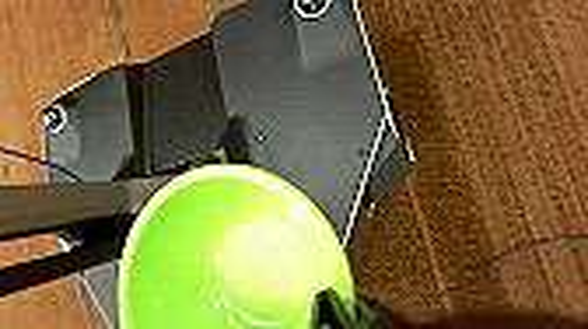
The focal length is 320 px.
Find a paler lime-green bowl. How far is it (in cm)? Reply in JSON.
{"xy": [232, 253], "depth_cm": 16.4}
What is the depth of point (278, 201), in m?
0.173
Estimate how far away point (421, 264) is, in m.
0.662
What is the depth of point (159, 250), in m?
0.147
